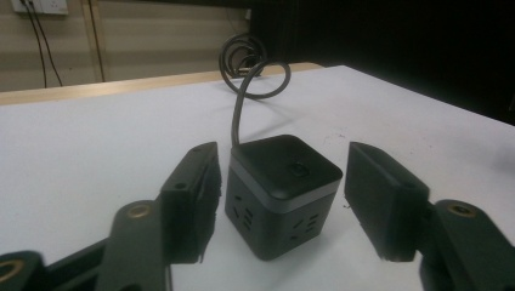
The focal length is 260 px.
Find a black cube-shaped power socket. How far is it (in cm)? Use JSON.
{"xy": [283, 182], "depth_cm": 15.4}
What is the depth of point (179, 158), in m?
0.26
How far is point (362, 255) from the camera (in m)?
0.19
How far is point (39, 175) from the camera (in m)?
0.21
